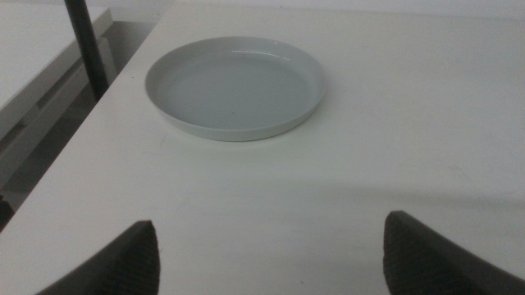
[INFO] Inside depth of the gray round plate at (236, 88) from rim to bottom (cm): 1.7
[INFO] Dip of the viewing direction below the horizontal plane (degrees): 40
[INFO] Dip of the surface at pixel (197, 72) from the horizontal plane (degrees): 2
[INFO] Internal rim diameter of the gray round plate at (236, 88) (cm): 17.7
